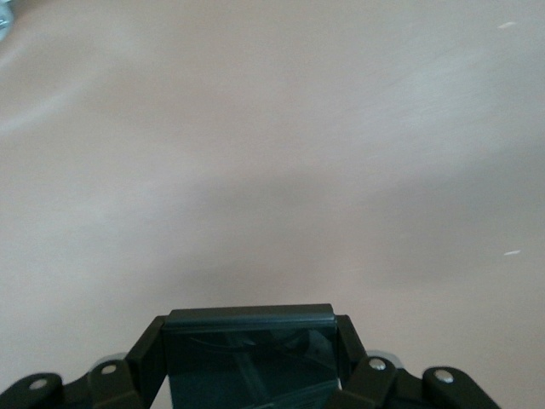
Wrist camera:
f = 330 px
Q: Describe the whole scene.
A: A smooth, light beige-grey surface with soft shadows and a few small pale marks takes up most of the frame. Black parts with round metal fasteners and a dark, glossy panel in the middle run along the bottom. A small piece of something bluish-grey pokes in at the top left corner.
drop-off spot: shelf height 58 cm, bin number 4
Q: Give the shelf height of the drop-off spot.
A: 58 cm
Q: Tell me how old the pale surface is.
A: Can't tell from the photo.
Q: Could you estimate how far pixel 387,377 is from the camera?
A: Depth: 10.1 cm.
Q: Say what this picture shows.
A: A plain, pale surface fills most of the view, with a black mechanical part at the bottom edge.
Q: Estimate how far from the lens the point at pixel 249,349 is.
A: Depth: 13.2 cm.
